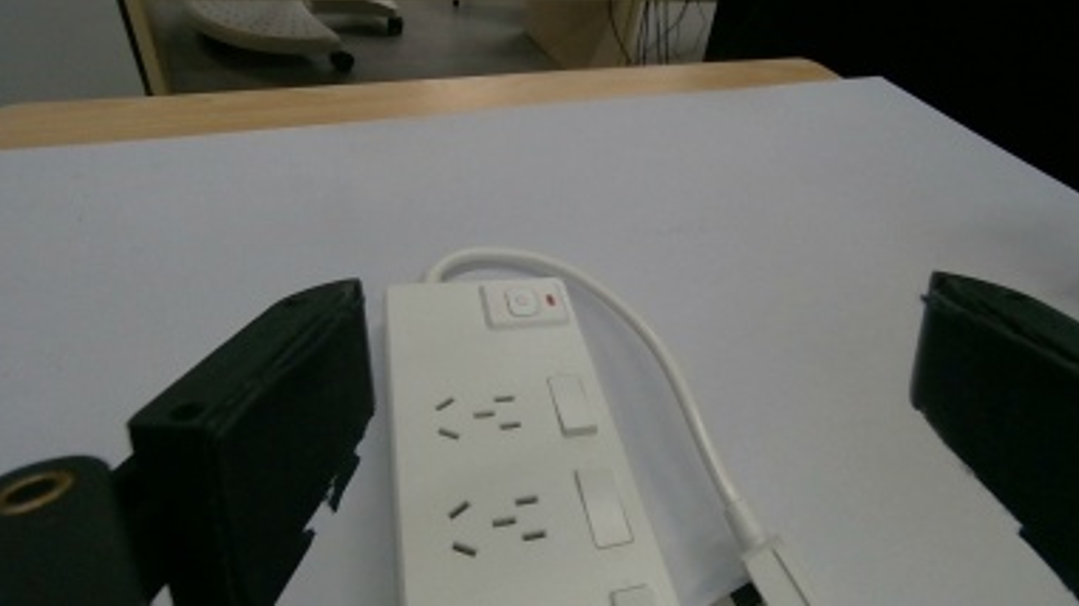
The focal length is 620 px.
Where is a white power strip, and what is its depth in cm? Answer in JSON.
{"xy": [525, 530], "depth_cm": 20.5}
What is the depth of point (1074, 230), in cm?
50.4
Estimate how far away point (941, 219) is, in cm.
47.5
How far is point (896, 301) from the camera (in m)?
0.38
